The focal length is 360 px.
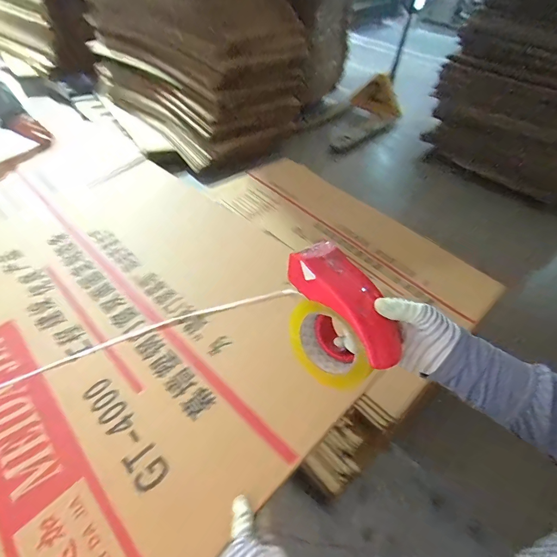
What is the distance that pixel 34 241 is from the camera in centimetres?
93.4

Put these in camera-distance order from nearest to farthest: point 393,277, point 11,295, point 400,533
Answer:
point 11,295
point 400,533
point 393,277

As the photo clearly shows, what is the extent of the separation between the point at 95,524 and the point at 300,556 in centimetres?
106.8

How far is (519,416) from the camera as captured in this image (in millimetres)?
398

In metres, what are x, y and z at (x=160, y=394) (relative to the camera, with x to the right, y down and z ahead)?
(-0.202, 0.198, 0.608)

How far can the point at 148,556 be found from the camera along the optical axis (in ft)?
1.466

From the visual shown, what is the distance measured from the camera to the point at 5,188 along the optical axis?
3.657 ft

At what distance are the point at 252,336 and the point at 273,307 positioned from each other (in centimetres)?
6.7

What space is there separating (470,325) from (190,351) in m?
1.364

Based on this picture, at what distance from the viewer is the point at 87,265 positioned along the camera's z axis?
0.863m

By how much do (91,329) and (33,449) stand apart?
23.1 cm

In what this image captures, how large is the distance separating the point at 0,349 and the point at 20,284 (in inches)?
7.19

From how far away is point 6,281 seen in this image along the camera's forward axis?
0.847 metres

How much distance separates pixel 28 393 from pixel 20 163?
94.4cm

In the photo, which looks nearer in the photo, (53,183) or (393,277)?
(53,183)

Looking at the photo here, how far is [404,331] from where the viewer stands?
1.385 feet

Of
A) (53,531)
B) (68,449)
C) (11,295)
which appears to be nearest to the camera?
(53,531)

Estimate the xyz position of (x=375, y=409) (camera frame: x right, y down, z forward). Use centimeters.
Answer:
(32.1, 43.6, 118.4)

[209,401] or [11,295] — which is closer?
[209,401]

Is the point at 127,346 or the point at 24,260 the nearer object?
the point at 127,346

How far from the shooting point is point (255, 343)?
0.659 m

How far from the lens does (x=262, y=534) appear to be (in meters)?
1.267

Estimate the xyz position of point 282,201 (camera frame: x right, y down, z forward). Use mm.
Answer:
(22, -408, 1891)
